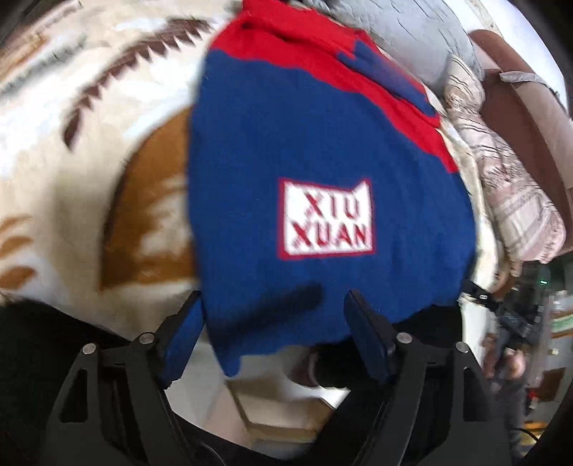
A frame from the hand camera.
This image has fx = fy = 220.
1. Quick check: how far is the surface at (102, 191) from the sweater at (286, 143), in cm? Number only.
11.8
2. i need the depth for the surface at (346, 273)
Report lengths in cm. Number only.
13.8
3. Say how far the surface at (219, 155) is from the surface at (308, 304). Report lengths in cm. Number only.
10.3
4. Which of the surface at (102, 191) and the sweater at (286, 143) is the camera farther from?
sweater at (286, 143)
